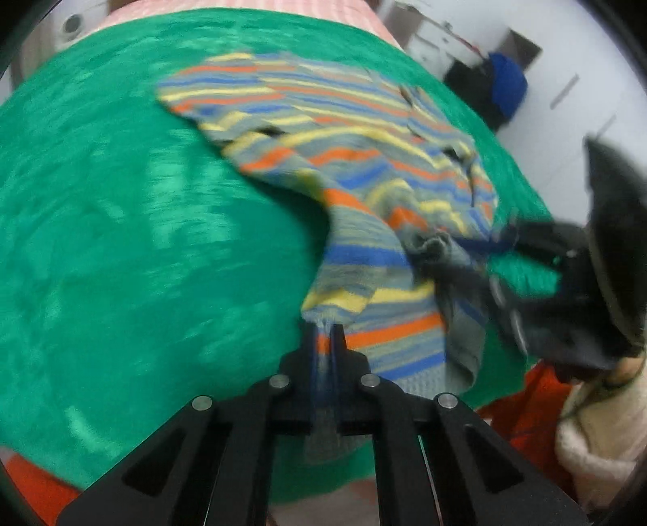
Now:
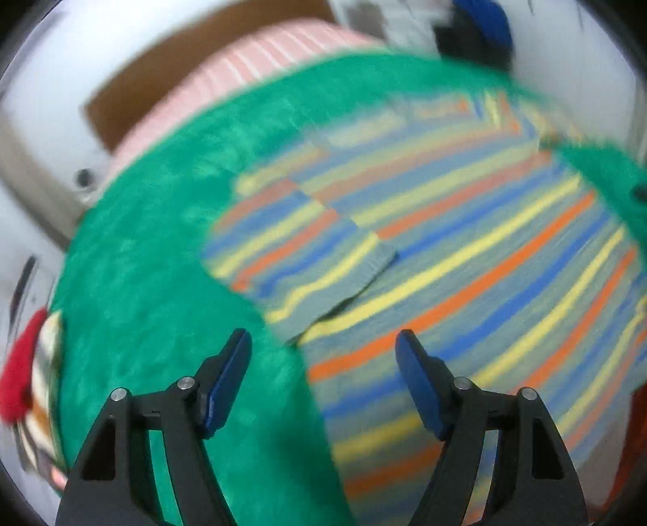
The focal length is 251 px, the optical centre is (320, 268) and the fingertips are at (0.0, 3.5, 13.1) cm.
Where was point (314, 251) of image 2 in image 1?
[250, 108]
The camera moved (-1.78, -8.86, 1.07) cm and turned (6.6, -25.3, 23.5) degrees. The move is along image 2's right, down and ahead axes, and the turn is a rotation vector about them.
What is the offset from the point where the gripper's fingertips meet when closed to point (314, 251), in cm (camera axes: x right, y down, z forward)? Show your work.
In image 1: (250, 108)
Lens distortion: too large to triangulate
Depth by eye ≈ 21.7 cm
Right of the camera = (x - centre x) * depth / focal length = (314 - 320) * 21.7 / 251 = -0.5 cm
Down from the camera = (y - centre y) * depth / focal length = (251 - 268) * 21.7 / 251 = -1.5 cm
From the fingertips = (right, down, depth) - fingertips = (-0.5, -1.5, 21.7) - (0.0, 3.5, 13.1) = (-0.5, -5.0, 8.6) cm
Would the fingertips close on that exact spot? no
